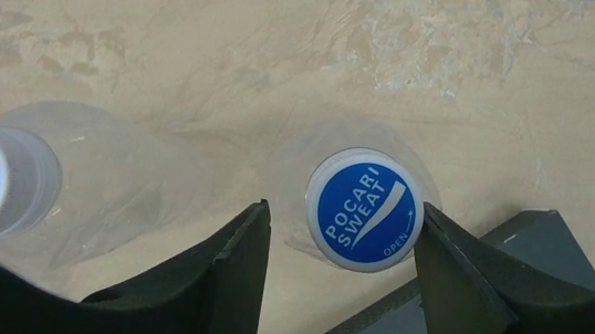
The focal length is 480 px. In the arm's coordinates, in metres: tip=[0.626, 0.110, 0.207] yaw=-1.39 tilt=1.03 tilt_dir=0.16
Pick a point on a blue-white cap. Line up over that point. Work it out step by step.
Blue-white cap: at (364, 191)
Spot straight below the gripper: (340, 216)
Gap right in the image ≈ 0.005 m
Gap up in the image ≈ 0.003 m
Image right, in the arm's axes = (cos(yaw), sin(yaw)) = (cos(-1.39), sin(-1.39)) = (0.180, -0.984)
Image up, in the arm's axes = (-sin(yaw), cos(yaw)) = (0.984, 0.180)
Move = gap right × image right + gap up × image up = 0.005 × (0.180, -0.984) + 0.003 × (0.984, 0.180) = (0.004, -0.004) m
Target = tip + move = (0.626, 0.110) + (0.004, -0.004) = (0.630, 0.106) m
Distance to move = √(0.004² + (-0.004)²) = 0.006 m
Lined up before moving (within 0.02 m)? 0.006 < 0.02, so yes
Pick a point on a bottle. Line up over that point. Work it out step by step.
Bottle: at (38, 186)
Spot straight below the gripper: (340, 216)
Gap right in the image ≈ -0.083 m
Gap up in the image ≈ 0.007 m
Image right, in the arm's axes = (cos(yaw), sin(yaw)) = (cos(-1.39), sin(-1.39)) = (0.180, -0.984)
Image up, in the arm's axes = (-sin(yaw), cos(yaw)) = (0.984, 0.180)
Move = gap right × image right + gap up × image up = -0.083 × (0.180, -0.984) + 0.007 × (0.984, 0.180) = (-0.008, 0.083) m
Target = tip + move = (0.626, 0.110) + (-0.008, 0.083) = (0.618, 0.193) m
Distance to move = √((-0.008)² + 0.083²) = 0.083 m
Lined up before moving (within 0.02 m)? 0.083 ≥ 0.02, so no
